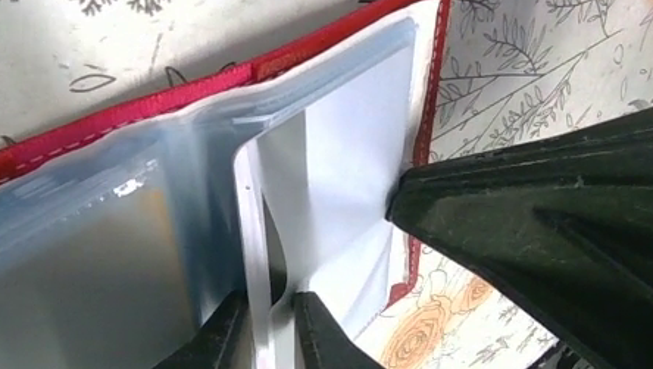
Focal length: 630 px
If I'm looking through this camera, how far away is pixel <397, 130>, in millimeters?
153 millimeters.
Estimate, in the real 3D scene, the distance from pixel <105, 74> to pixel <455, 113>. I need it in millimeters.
108 millimeters.
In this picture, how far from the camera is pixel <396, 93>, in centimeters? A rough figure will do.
15 centimeters.
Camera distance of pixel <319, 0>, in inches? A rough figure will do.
5 inches.
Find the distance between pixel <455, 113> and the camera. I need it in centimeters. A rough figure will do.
18 centimeters.
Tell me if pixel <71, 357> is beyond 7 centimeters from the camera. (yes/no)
Yes.
